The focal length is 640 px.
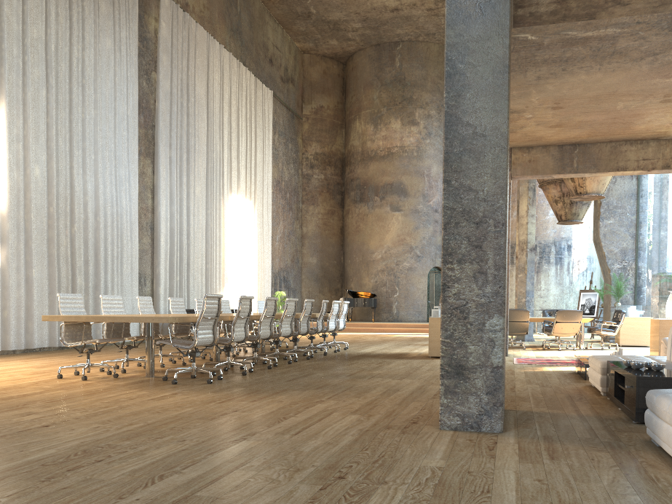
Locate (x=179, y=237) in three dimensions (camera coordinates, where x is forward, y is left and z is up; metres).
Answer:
(17.11, 4.14, 0.38)

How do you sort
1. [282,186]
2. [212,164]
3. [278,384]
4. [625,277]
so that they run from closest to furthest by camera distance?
[278,384], [625,277], [212,164], [282,186]

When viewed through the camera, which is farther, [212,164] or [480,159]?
[212,164]

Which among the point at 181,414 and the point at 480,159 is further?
the point at 181,414

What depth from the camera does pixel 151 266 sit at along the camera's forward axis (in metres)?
16.0

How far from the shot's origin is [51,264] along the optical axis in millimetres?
12255

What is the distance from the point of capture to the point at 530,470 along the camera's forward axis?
3.32 meters

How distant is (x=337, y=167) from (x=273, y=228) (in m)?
5.68

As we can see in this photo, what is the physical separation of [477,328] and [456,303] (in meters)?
0.23

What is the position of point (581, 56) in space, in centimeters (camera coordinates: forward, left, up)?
(786, -288, 227)

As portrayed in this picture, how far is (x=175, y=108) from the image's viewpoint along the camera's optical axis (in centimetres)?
1707

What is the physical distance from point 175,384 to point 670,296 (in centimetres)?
2680

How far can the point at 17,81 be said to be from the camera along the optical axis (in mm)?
11756

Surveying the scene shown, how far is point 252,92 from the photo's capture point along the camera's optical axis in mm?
22173

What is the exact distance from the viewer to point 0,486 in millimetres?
2946

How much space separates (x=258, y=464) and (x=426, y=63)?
25.2 meters

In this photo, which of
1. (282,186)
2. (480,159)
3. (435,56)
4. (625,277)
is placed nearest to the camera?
(480,159)

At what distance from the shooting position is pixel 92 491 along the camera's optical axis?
2885 mm

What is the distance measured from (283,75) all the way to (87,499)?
24286 mm

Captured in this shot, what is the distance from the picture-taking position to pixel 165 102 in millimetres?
16706

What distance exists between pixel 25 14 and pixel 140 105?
3932 mm

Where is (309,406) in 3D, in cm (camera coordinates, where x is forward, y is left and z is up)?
(551, 23, -136)

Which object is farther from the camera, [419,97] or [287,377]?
[419,97]
